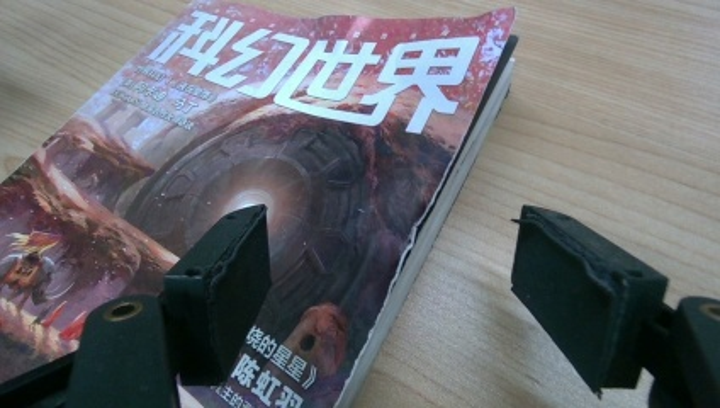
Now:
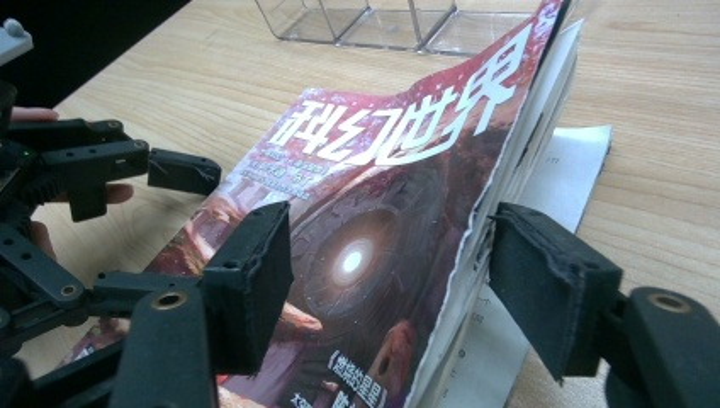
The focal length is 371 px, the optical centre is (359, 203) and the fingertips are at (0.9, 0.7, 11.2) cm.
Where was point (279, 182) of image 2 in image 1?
[158, 107]
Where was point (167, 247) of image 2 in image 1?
[10, 179]
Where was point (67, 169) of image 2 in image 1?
out of view
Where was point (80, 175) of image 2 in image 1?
out of view
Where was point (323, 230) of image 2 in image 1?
[209, 169]
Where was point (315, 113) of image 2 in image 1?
[205, 27]
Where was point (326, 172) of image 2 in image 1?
[215, 99]
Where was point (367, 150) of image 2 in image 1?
[265, 81]
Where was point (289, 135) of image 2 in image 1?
[173, 51]
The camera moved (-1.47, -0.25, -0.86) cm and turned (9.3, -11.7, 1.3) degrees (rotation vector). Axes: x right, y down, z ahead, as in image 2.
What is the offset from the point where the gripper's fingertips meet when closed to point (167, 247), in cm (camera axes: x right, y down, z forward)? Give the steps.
Match in image 1: (10, 179)
Lens distortion: small
With the camera's turn undone = (10, 179) rotated by (-9.3, 11.7, -1.3) degrees = (130, 245)
Parallax in x = 130 − 167 = -37 px
Pixels from centre = 130 − 359 = -229 px
Depth = (focal length × move right − pixels from centre × move ahead) / parallax = (371 × (-1.47) − (-229) × (-0.86)) / (-37) = (-545.37 − 196.94) / (-37) = -742.31 / (-37) = 20.1 cm
Right of the camera = (x − centre x) × depth / focal length = (167 − 359) × 20.1 / 371 = -10.4 cm
Down from the camera = (y − centre y) × depth / focal length = (247 − 203) × 20.1 / 371 = 2.4 cm
Offset = (right, down, depth) − fingertips = (-10.4, 2.4, 20.1) − (0.9, 0.7, 11.2) = (-11.3, 1.7, 8.9) cm
Between the fingers? no
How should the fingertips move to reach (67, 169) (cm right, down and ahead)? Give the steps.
Match in image 1: out of view, so can't triangulate
Depth ≈ 18.7 cm
Right of the camera ≈ -14.9 cm
Down from the camera ≈ -1.8 cm
Offset = (right, down, depth) − fingertips = (-14.9, -1.8, 18.7) − (0.9, 0.7, 11.2) = (-15.8, -2.5, 7.5) cm
Between the fingers? no
